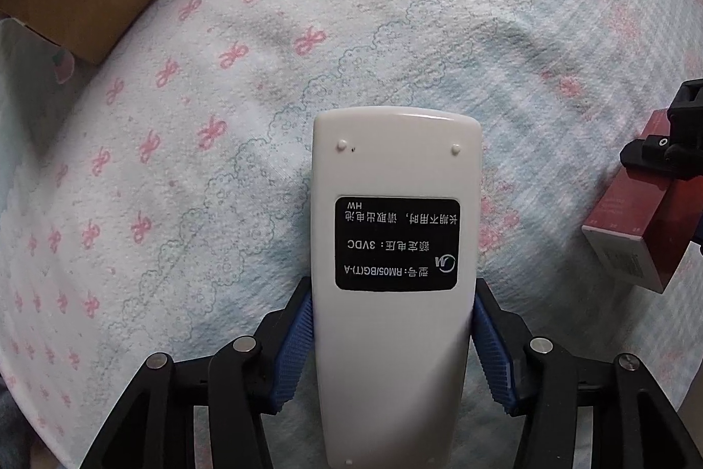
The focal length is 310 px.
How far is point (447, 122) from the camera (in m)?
0.098
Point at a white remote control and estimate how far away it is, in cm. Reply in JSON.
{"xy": [393, 280], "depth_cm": 10.1}
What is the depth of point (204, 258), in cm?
11.6
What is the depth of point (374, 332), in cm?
10.3
